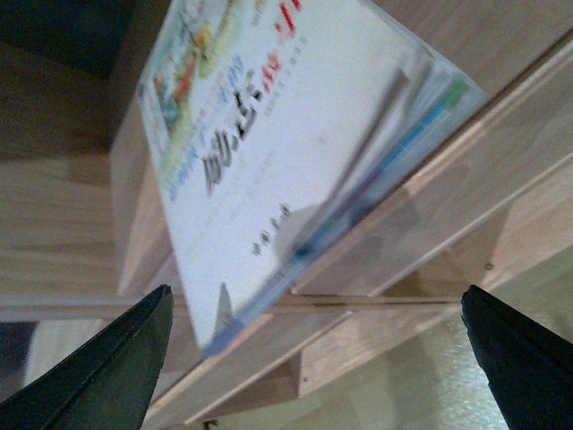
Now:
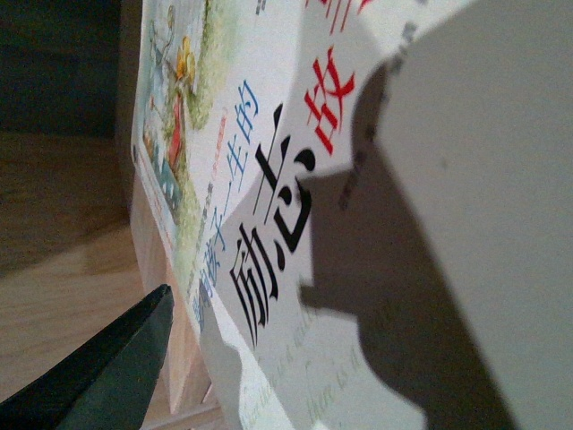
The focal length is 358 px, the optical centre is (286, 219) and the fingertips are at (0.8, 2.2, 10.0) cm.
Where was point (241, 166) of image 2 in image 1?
[226, 99]
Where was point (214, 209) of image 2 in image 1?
[202, 124]
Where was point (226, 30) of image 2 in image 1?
[235, 27]
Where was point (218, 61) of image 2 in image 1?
[226, 42]
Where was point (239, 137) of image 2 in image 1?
[228, 84]
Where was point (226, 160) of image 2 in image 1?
[218, 96]
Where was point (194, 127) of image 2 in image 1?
[201, 76]
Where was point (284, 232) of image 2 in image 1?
[240, 130]
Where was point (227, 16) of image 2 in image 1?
[237, 20]
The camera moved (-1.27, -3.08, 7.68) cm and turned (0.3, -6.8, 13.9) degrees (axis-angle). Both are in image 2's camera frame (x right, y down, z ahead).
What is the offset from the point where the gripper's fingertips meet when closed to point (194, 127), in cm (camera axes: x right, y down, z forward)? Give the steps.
Match in image 1: (201, 76)
Lens distortion: small, but the parallax is too slight for a reliable depth
Estimated depth ≈ 12.1 cm
Right of the camera = (x - centre x) · depth / focal length = (194 - 286) · 12.1 / 358 = -3.1 cm
Down from the camera = (y - centre y) · depth / focal length = (127 - 219) · 12.1 / 358 = -3.1 cm
Offset = (right, down, depth) - fingertips = (-3.1, -3.1, 12.1) - (0.8, 2.2, 10.0) = (-3.9, -5.3, 2.1) cm
Would closing now pinch that exact spot? no
